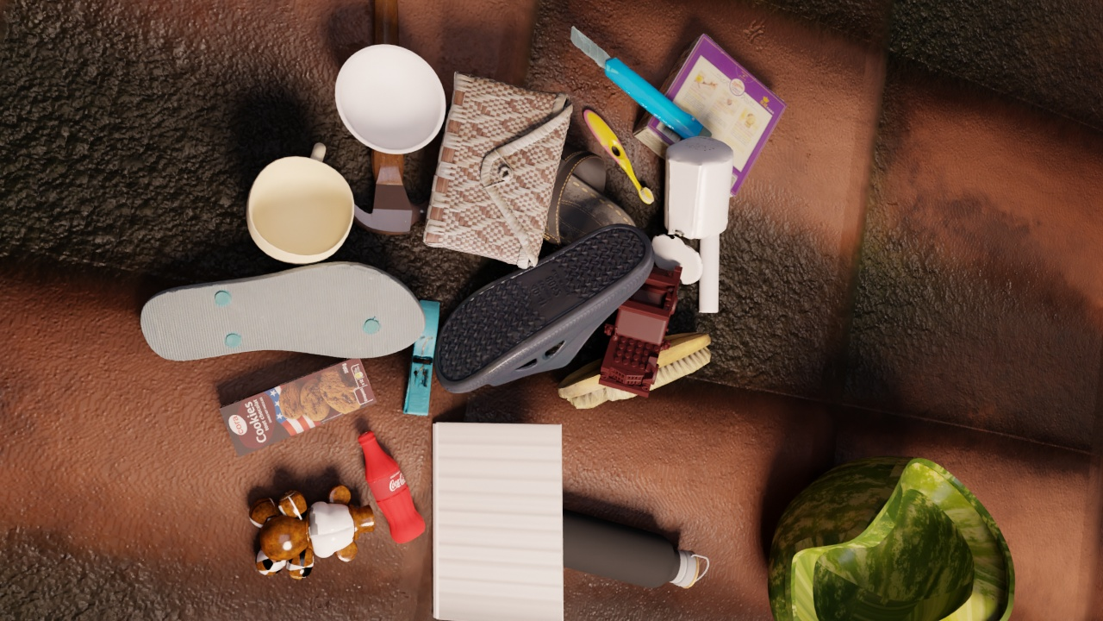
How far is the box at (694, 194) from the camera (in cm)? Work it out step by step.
Edges: (699, 136), (697, 240)
Physical span across the line of sight ~ 12.1 cm
Apparent span = sqrt((699 - 697)**2 + (240 - 136)**2) = 104 px
Focal length ~ 790 px
Distance from the camera = focal length * physical span / apparent span = 790 * 12.1 / 104 = 91.9 cm
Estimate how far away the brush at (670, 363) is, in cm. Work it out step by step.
Edges: (558, 394), (710, 342)
Physical span across the line of sight ~ 18.6 cm
Apparent span = sqrt((710 - 558)**2 + (394 - 342)**2) = 161 px
Distance from the camera = focal length * physical span / apparent span = 790 * 18.6 / 161 = 91.3 cm
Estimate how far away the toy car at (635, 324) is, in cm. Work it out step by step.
Edges: (655, 267), (619, 389)
Physical span across the line of sight ~ 14.2 cm
Apparent span = sqrt((655 - 619)**2 + (389 - 267)**2) = 127 px
Distance from the camera = focal length * physical span / apparent span = 790 * 14.2 / 127 = 88.3 cm
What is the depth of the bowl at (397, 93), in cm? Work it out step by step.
Edges: (335, 99), (446, 99)
Physical span across the line of sight ~ 11.3 cm
Apparent span = 446 - 335 = 111 px
Distance from the camera = focal length * physical span / apparent span = 790 * 11.3 / 111 = 80.4 cm
